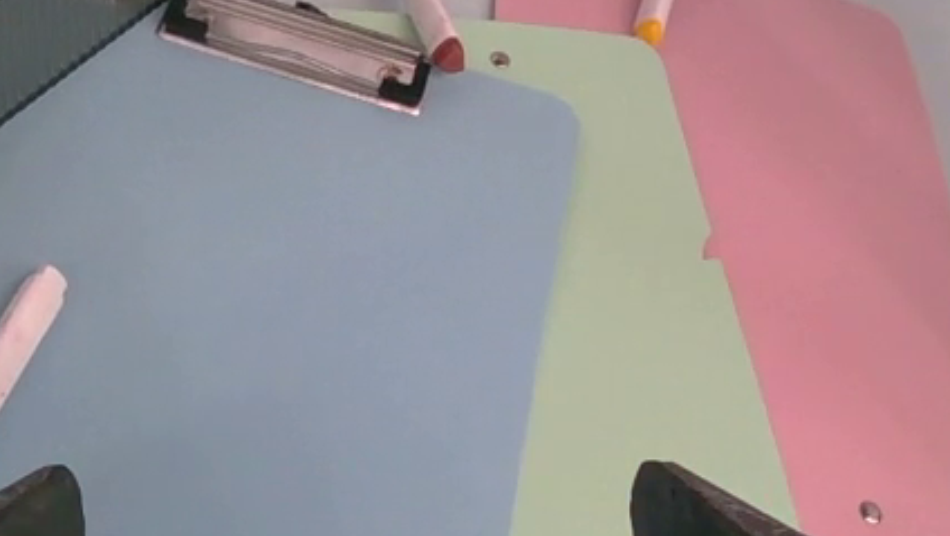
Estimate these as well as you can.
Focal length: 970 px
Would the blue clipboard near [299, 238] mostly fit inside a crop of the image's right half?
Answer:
No
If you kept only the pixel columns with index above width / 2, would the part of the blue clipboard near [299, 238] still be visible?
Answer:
No
